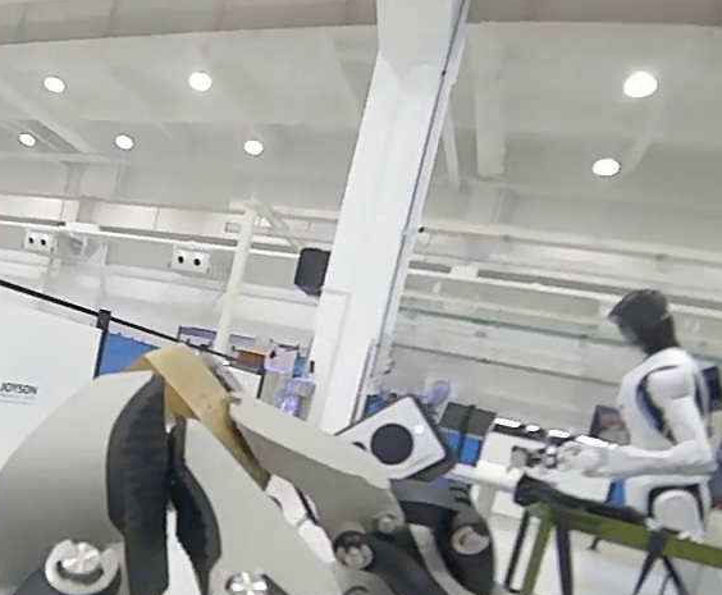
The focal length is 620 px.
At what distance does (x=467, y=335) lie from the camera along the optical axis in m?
8.43

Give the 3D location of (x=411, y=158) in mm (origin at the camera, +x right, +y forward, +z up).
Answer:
(465, 6892, 1367)

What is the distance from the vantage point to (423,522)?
0.17 meters

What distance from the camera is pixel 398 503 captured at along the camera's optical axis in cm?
16.7

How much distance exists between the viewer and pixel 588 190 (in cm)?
907.8

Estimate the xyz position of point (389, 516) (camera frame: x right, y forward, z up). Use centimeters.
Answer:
(0.9, 16.5, -5.8)

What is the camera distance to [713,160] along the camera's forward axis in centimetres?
905.0

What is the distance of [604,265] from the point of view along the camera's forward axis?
8793 millimetres

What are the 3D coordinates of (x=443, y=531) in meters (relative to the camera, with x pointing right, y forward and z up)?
(0.024, 0.170, -0.063)

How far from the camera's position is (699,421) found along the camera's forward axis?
2430mm

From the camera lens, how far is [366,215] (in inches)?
268.06

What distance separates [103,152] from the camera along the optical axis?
8867 millimetres
